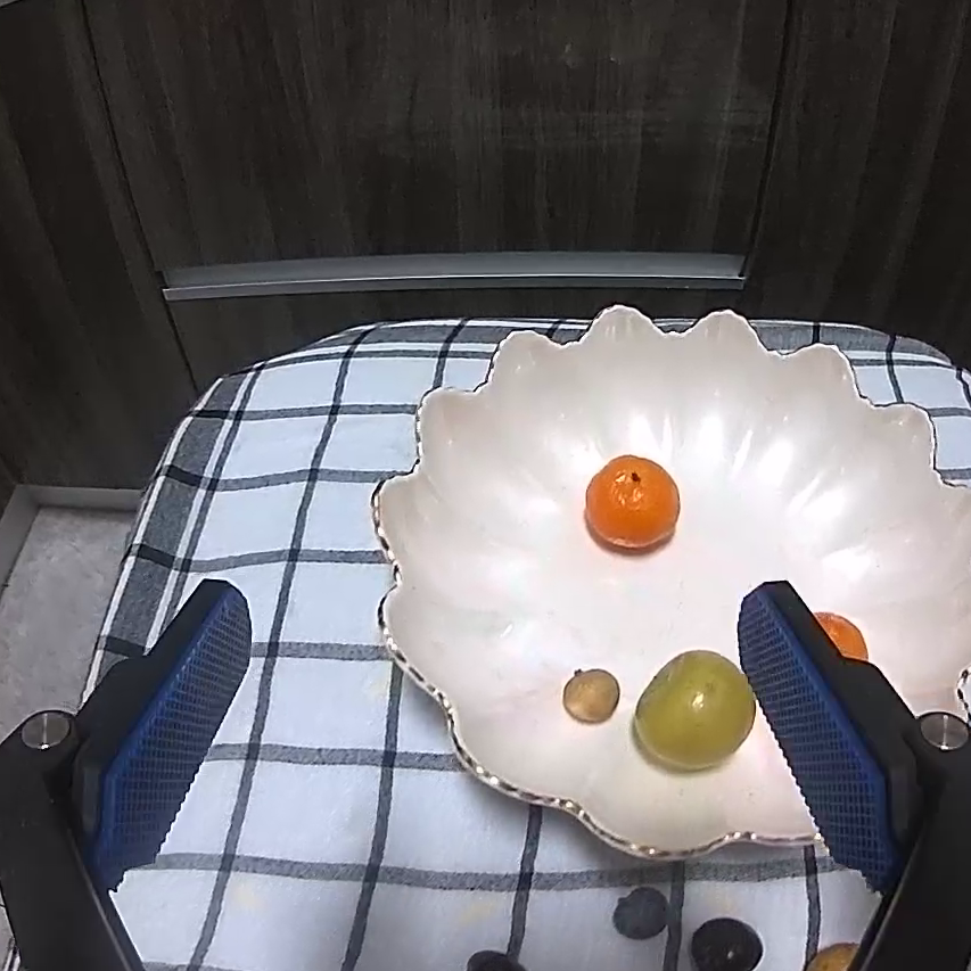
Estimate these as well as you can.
- Do you know how wide the orange located at <631, 502> is? Tell me briefly.
- It measures about 4.6 centimetres.
- Camera distance of the white scalloped bowl located at <815, 487>? Tell me briefly.
- Depth: 35.4 centimetres.
